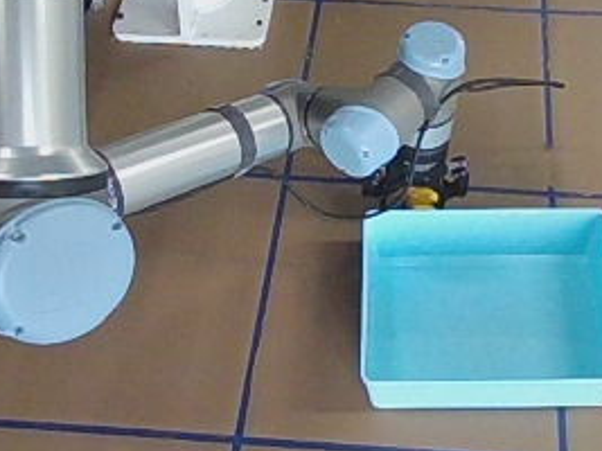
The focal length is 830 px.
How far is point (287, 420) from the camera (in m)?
1.037
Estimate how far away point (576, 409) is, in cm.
104.2
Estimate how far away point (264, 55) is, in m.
1.397
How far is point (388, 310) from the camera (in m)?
1.121
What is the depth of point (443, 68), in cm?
91.4
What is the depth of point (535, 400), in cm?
102.7
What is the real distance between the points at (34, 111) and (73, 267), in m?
0.118
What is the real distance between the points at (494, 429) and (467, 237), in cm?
26.0
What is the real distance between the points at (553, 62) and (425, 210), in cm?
44.4
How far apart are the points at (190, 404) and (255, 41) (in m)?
0.643
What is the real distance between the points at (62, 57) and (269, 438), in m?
0.576
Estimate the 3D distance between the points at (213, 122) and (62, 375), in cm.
42.4
